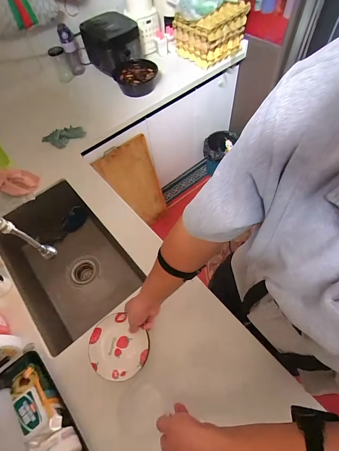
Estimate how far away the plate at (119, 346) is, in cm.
63.0
